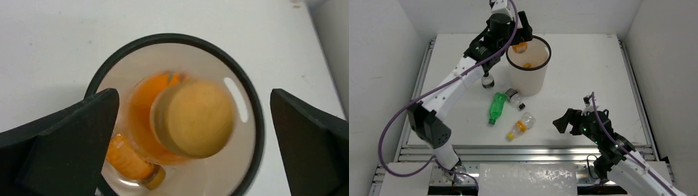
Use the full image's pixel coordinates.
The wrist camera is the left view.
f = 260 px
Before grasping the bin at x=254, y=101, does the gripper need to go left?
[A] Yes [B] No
[B] No
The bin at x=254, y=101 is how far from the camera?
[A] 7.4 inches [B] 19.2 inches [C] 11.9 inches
[C] 11.9 inches
